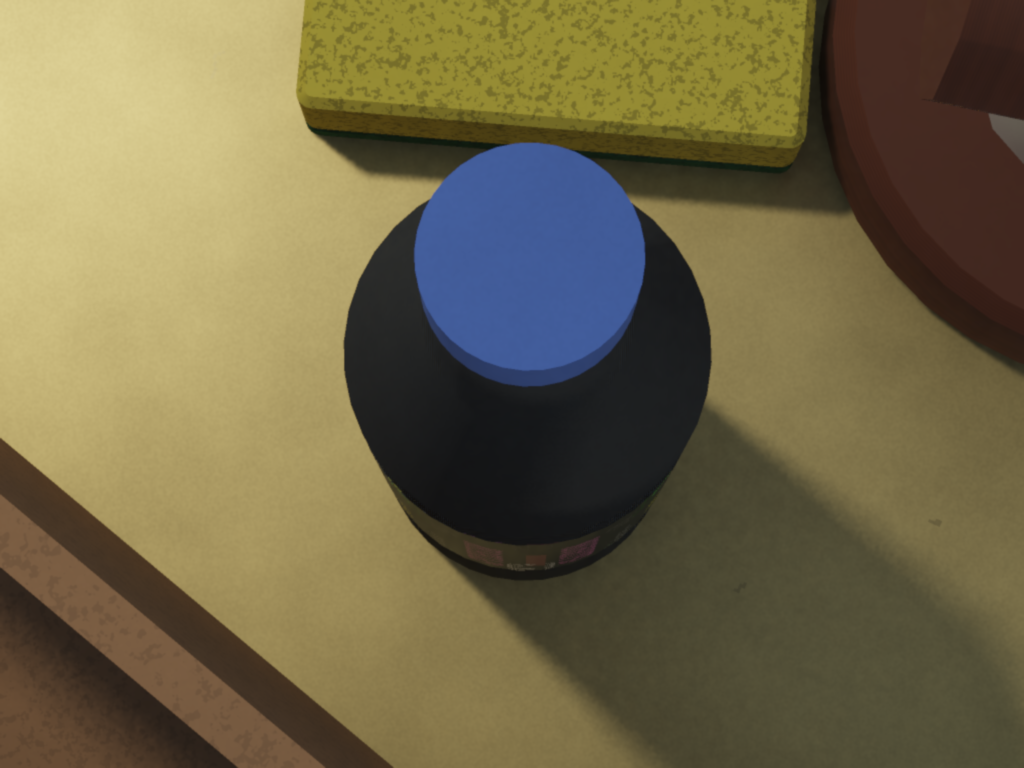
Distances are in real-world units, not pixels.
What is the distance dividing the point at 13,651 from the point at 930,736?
0.192 meters

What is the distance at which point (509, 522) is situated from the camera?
17.69 inches

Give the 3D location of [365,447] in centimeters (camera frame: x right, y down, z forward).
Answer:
(-3.1, 1.3, 59.4)

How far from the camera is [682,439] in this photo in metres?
0.453

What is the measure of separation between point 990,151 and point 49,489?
0.199m

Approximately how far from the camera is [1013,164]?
56.6cm

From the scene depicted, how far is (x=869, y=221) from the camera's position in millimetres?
585

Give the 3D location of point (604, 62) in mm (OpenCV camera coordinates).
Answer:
(19, -66, 574)

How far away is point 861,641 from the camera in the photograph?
0.589 meters

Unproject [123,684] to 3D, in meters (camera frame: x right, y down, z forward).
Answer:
(-0.081, 0.063, 0.585)

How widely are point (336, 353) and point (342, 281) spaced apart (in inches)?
0.61

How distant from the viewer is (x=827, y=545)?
1.940 feet

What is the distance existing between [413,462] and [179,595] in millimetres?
129

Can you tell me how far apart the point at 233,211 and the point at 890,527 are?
6.09 inches

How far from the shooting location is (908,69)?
0.568 meters

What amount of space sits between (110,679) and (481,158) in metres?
0.250

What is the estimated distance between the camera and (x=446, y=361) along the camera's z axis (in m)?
0.397

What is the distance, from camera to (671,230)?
0.600 metres
